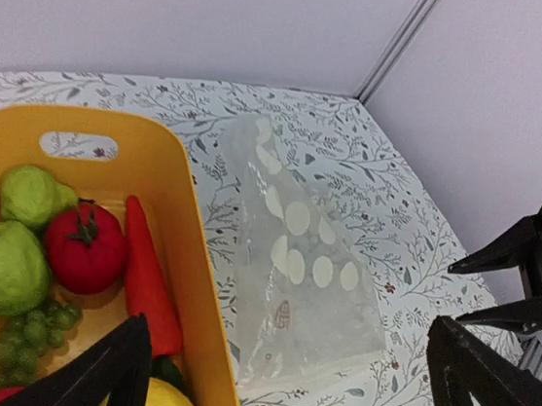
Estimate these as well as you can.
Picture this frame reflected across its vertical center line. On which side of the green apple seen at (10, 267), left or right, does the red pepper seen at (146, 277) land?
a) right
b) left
b
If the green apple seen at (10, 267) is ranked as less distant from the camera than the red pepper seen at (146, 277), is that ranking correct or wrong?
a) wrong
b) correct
b
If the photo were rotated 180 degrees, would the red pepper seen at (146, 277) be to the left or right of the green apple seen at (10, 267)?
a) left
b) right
a
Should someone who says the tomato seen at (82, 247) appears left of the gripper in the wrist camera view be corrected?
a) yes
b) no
b
